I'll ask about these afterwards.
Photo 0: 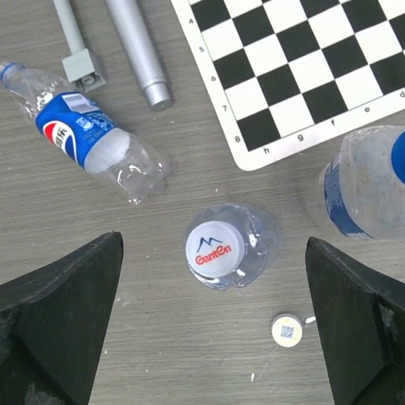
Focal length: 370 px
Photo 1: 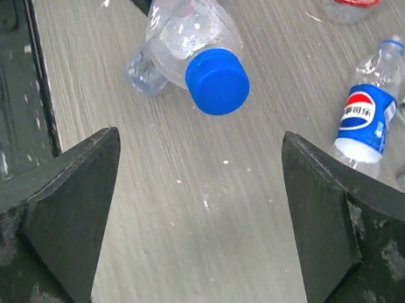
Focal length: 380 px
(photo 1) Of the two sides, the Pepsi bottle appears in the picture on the right.
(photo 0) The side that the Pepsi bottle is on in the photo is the left.
